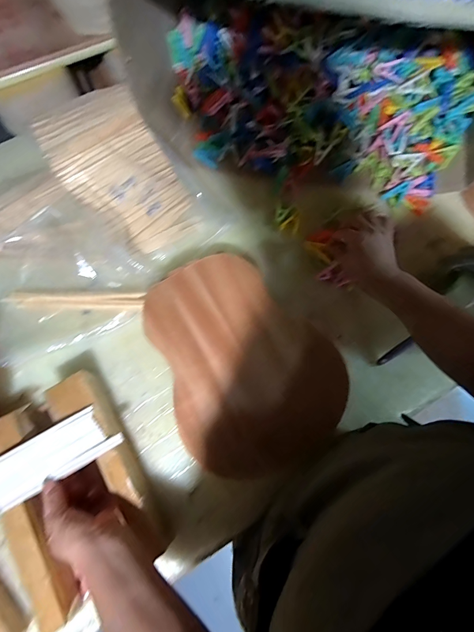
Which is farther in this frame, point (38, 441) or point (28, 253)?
point (28, 253)

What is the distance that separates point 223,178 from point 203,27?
27.6 centimetres

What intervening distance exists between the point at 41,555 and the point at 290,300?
506 mm

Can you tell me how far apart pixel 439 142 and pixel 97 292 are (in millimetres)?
679

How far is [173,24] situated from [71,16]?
29.5cm

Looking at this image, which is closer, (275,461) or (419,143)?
(275,461)

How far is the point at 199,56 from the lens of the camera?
25.04 inches

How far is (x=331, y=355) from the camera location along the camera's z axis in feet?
1.587

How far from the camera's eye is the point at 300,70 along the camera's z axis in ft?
2.019

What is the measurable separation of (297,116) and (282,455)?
0.595 m

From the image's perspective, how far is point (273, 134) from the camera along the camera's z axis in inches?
25.17

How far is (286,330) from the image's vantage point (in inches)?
19.43

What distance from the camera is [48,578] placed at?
1.362ft

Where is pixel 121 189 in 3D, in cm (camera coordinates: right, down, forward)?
(-19.4, -21.2, 55.0)

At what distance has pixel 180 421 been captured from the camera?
45.8 centimetres

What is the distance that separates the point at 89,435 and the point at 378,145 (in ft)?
2.363

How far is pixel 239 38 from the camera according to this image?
609 mm

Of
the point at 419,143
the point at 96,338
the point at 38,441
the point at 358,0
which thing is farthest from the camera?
the point at 419,143

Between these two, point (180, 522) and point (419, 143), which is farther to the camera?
point (419, 143)

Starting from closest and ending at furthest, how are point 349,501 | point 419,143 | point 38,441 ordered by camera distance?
point 349,501 < point 38,441 < point 419,143

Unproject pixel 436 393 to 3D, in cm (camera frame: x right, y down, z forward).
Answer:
(31.9, 12.4, 52.7)

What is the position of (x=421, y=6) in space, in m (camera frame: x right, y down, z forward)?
(0.209, -0.350, 0.372)

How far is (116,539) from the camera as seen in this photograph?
0.375m
